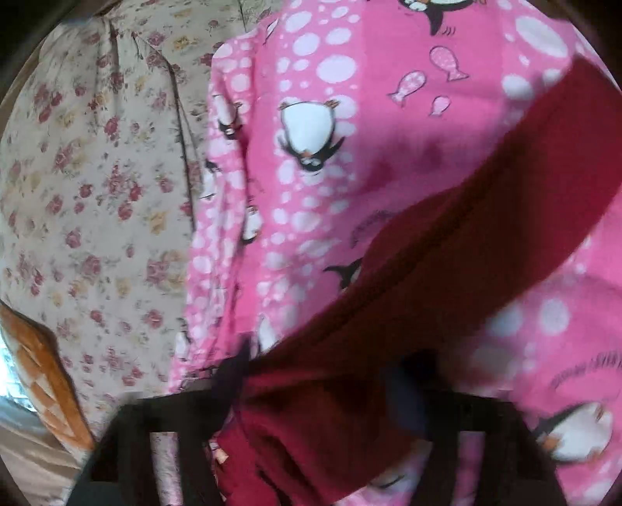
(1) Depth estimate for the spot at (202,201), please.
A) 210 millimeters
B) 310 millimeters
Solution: A
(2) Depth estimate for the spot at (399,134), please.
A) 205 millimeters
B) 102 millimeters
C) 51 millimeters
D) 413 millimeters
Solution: B
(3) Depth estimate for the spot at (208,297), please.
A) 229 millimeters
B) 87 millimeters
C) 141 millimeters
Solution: A
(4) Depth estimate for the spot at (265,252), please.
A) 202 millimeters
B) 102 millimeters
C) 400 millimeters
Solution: A
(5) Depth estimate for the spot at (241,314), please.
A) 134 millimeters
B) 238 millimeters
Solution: B
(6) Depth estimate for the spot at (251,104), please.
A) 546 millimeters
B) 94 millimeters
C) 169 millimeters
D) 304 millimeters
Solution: C
